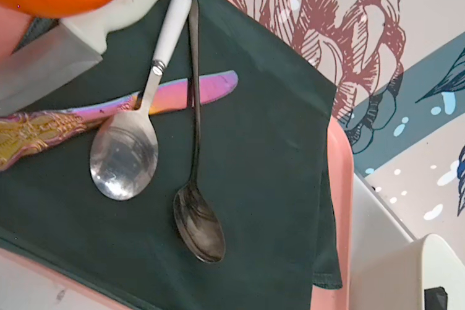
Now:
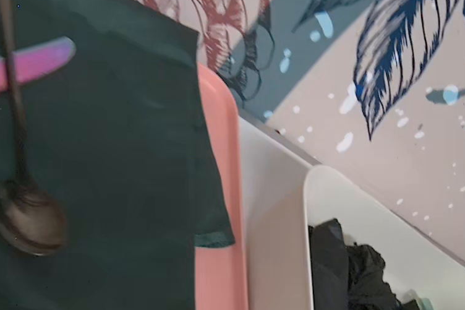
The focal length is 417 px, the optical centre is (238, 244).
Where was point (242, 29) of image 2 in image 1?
[371, 90]
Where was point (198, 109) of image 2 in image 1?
[324, 155]
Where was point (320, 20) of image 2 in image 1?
[445, 97]
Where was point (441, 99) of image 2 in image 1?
out of view
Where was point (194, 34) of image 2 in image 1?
[333, 88]
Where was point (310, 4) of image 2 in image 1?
[441, 81]
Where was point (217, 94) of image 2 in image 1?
[337, 144]
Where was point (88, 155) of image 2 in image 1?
[241, 179]
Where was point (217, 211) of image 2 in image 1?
[331, 254]
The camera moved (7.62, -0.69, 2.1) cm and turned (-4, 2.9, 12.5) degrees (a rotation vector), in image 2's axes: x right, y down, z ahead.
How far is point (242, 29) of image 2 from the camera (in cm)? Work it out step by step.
Same point in image 1: (371, 90)
Lens distortion: small, but non-square pixels can throw off triangulation
Estimated depth ~ 42.0 cm
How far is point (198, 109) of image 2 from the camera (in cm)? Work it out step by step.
Same point in image 1: (324, 155)
Lens distortion: small, but non-square pixels can throw off triangulation
Estimated depth ~ 36.8 cm
